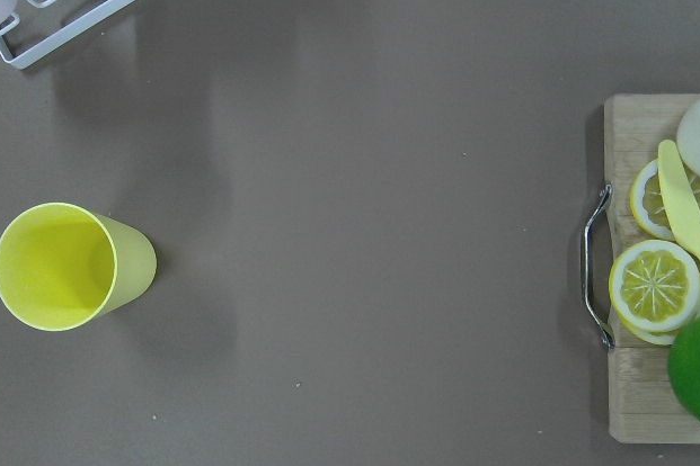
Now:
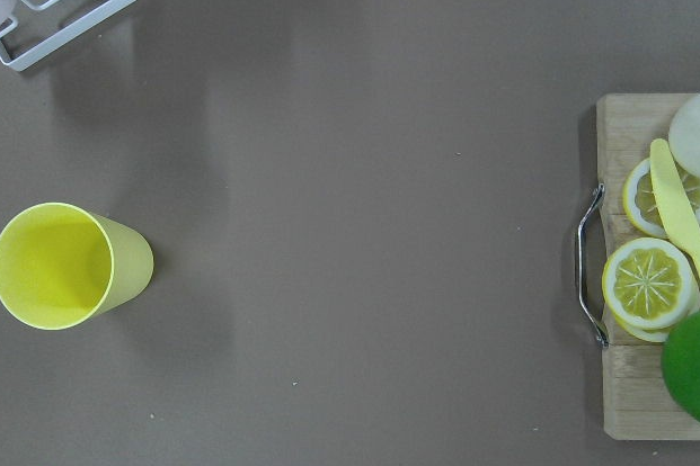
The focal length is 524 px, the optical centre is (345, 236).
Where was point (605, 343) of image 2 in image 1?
[611, 346]
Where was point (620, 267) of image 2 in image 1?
[627, 269]
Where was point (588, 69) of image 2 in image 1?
[596, 69]
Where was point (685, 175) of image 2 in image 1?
[694, 176]
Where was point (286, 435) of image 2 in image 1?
[290, 436]
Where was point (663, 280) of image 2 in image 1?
[670, 283]
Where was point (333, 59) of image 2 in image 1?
[337, 58]
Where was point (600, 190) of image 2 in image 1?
[607, 192]
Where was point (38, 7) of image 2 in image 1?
[41, 4]
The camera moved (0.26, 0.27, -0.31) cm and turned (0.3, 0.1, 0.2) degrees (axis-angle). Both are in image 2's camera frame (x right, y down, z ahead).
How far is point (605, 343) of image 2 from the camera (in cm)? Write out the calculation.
In image 1: (611, 346)
Lens distortion: small
Corrected for the turn = (611, 346) rotated by (-0.3, -0.1, -0.2) degrees = (611, 348)
Parallax in x = 611 - 605 = 6 px, too small to triangulate
Depth by eye ≈ 36.1 cm
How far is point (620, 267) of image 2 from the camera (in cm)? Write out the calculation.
In image 1: (627, 269)
Lens distortion: small
Corrected for the turn = (627, 269) rotated by (-0.3, -0.1, -0.2) degrees = (626, 271)
Parallax in x = 626 - 620 = 6 px, too small to triangulate
Depth by eye ≈ 34.2 cm
